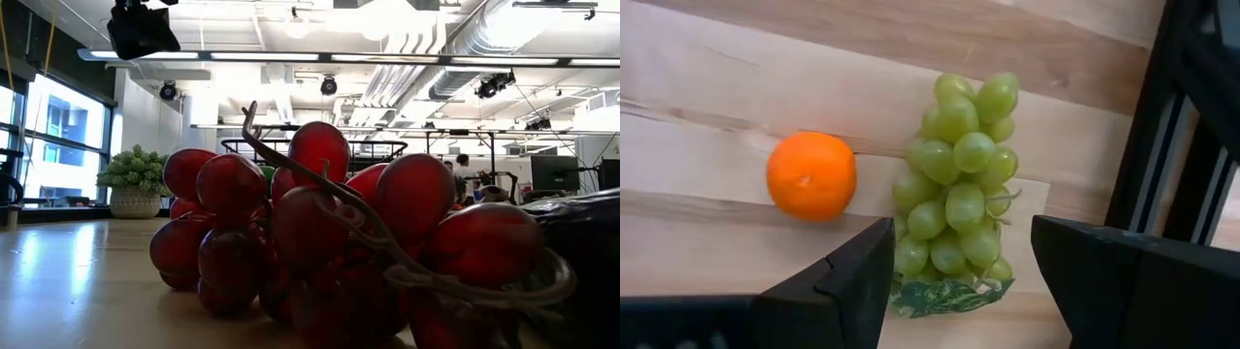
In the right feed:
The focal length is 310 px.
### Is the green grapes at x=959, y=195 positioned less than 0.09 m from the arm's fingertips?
yes

